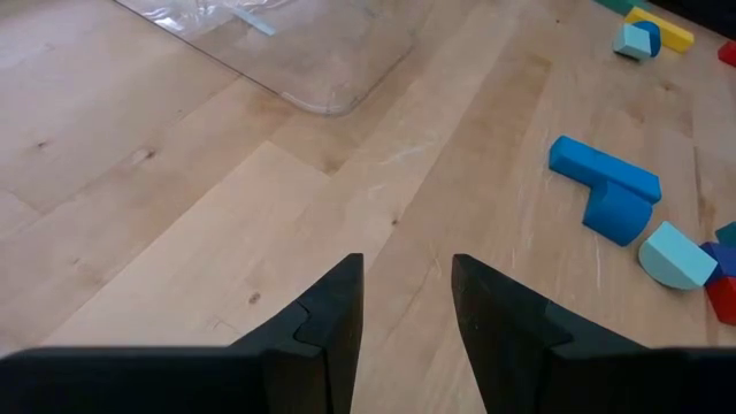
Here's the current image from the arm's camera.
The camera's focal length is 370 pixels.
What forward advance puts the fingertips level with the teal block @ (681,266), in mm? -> 96 millimetres
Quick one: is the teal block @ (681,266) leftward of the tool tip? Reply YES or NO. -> NO
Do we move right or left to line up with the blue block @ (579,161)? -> right
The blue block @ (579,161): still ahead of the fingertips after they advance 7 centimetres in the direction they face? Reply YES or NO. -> YES
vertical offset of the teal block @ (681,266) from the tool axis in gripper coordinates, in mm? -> down: 48 millimetres
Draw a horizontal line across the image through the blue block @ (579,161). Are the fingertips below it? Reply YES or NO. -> YES
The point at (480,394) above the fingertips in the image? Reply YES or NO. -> NO
